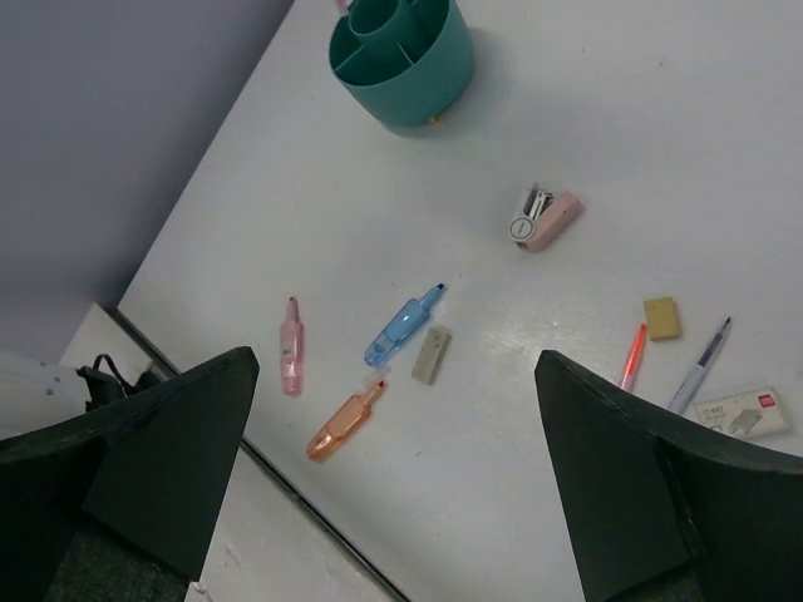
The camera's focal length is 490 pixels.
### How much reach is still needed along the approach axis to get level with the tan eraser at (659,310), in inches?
6.7 in

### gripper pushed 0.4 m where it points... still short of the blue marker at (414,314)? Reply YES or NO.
NO

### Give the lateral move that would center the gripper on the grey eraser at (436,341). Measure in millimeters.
right by 28 mm

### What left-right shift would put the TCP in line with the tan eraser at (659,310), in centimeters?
right by 20.7 cm

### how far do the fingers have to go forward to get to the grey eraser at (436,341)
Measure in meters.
0.198 m

